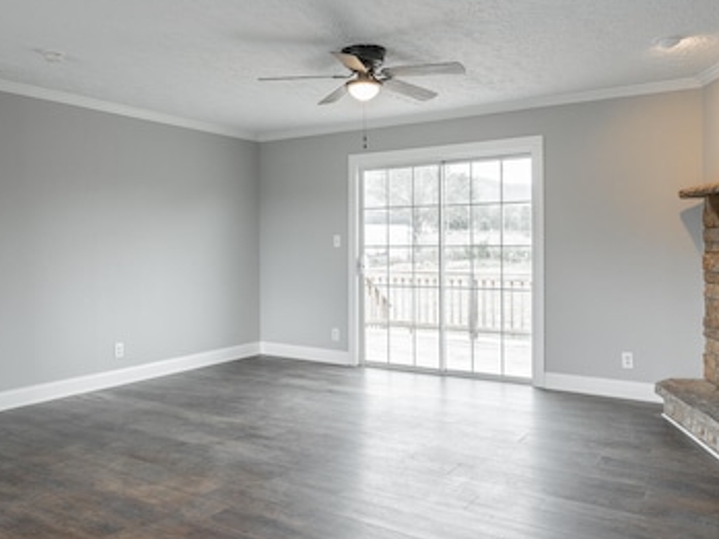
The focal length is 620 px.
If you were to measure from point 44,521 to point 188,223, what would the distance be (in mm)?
3852

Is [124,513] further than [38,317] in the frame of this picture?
No

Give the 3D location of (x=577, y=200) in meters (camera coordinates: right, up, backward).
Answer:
(1.90, 0.60, -5.35)

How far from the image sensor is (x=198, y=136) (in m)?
6.54

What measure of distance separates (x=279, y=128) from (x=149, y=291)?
2272mm

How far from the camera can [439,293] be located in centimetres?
622

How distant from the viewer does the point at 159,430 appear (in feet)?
14.5

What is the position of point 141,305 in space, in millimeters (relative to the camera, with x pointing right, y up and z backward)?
(-2118, -344, -6012)

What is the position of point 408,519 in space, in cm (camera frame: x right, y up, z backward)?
(24, -120, -299)

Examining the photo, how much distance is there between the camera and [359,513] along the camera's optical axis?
3.06 metres

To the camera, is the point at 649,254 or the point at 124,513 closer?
the point at 124,513

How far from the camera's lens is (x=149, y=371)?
6081 mm

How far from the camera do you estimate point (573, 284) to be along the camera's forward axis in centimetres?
538

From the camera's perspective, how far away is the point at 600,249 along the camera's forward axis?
525 centimetres

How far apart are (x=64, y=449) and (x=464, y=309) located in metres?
3.67

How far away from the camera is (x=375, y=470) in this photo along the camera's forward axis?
363 centimetres

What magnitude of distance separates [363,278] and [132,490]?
367cm

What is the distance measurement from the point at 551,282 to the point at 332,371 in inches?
93.2

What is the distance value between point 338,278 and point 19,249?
3.06 meters

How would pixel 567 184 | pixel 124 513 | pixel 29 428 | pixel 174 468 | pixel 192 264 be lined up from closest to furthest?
1. pixel 124 513
2. pixel 174 468
3. pixel 29 428
4. pixel 567 184
5. pixel 192 264

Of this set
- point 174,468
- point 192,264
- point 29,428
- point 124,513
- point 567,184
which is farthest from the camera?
point 192,264

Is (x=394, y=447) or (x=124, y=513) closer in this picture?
(x=124, y=513)

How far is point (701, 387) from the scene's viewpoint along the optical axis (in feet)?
14.6
